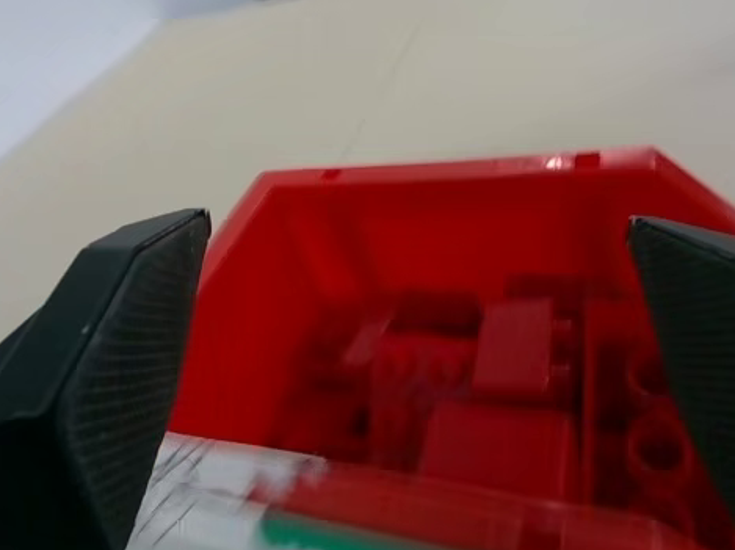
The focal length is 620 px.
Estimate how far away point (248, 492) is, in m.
0.133
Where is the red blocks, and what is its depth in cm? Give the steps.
Location: (480, 367)
Endpoints: (478, 345), (572, 353)
Apparent size = sqrt((572 - 478)^2 + (353 - 345)^2) = 94 px
Actual size ≈ 2.7 cm
Distance from the camera = focal length * actual size / apparent size = 620 * 2.7 / 94 = 17.8 cm
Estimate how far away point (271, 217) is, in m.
0.236
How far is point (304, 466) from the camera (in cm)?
13.2
